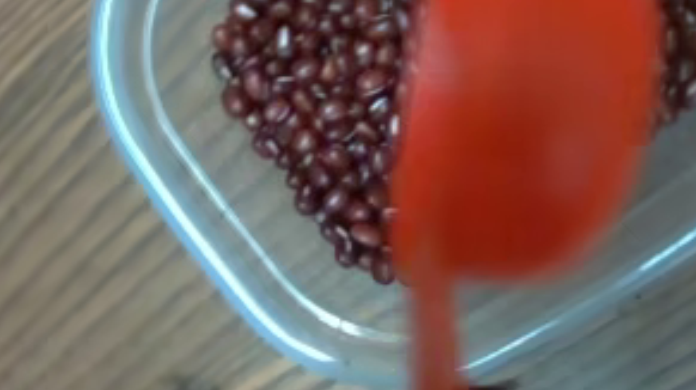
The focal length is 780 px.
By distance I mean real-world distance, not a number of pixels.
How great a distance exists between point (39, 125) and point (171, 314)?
73 mm

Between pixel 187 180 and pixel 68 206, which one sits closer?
pixel 187 180

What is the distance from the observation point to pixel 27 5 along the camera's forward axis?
0.242 meters

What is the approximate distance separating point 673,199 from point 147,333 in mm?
162

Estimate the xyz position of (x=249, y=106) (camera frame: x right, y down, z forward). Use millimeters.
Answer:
(-24, -22, 190)

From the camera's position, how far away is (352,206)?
0.188 metres

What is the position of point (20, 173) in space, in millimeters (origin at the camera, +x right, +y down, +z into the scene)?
(-106, -7, 251)

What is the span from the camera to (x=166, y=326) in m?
0.247

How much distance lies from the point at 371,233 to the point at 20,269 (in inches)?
5.25

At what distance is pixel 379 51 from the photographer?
7.28 inches

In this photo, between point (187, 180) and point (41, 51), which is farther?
point (41, 51)

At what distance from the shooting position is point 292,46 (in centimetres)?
18.8

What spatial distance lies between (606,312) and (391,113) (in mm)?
85

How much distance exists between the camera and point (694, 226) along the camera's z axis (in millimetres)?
207

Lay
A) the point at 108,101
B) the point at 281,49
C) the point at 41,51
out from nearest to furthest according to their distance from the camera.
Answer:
1. the point at 108,101
2. the point at 281,49
3. the point at 41,51

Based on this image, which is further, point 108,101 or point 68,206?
point 68,206

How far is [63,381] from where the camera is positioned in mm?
258

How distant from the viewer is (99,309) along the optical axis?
0.824 feet

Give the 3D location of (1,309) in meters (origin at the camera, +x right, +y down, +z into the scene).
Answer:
(-0.115, 0.038, 0.259)

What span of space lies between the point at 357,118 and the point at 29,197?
0.407 feet

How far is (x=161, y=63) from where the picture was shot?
16.7 centimetres

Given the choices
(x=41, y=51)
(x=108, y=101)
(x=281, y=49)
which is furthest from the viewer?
(x=41, y=51)

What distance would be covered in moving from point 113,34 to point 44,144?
105 millimetres
